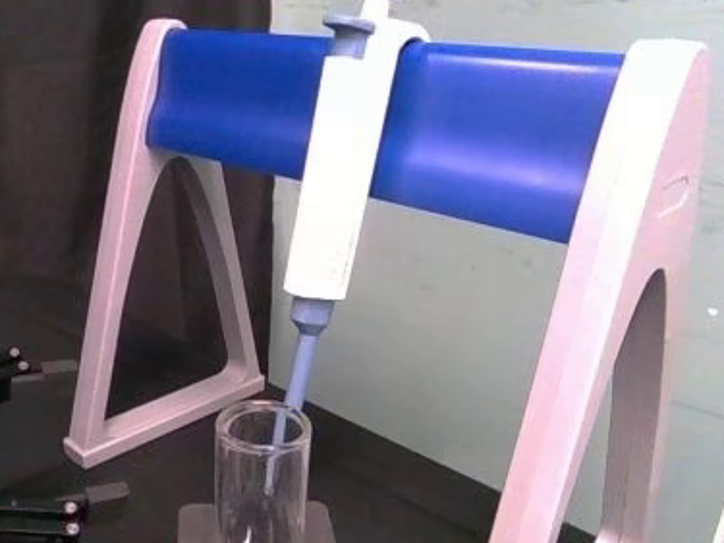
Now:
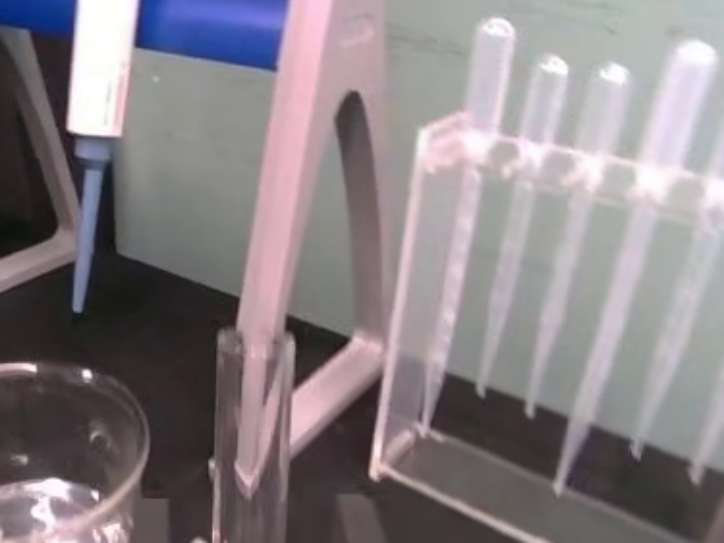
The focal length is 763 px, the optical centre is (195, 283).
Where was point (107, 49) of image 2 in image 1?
[340, 203]
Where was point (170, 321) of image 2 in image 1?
[359, 488]
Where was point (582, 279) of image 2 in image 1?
out of view
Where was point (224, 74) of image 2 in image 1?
hidden
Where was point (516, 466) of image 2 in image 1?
out of view
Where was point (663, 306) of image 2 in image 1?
out of view
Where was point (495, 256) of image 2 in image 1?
out of view
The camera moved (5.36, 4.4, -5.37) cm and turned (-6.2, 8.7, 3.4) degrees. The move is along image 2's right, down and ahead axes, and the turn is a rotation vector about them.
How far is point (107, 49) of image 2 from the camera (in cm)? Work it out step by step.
Match in image 1: (340, 203)
Lens distortion: small
Corrected for the turn = (340, 203) rotated by (6.2, -8.7, -3.4) degrees = (216, 115)
Disparity in x = 216 - 107 = 109 px
Pixels from centre = 216 - 195 = 21 px
Depth = (focal length * move right - pixels from centre * move ahead) / disparity = (763 * 5.36 - 21 * (-5.37)) / 109 = (4089.68 - (-112.77)) / 109 = 4202.45 / 109 = 38.6 cm
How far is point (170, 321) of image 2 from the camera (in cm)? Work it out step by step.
Match in image 1: (359, 488)
Lens distortion: small
Corrected for the turn = (359, 488) rotated by (6.2, -8.7, -3.4) degrees = (247, 392)
Disparity in x = 247 - 170 = 77 px
Pixels from centre = 247 - 195 = 52 px
Depth = (focal length * move right - pixels from centre * move ahead) / disparity = (763 * 5.36 - 52 * (-5.37)) / 77 = (4089.68 - (-279.24)) / 77 = 4368.92 / 77 = 56.7 cm
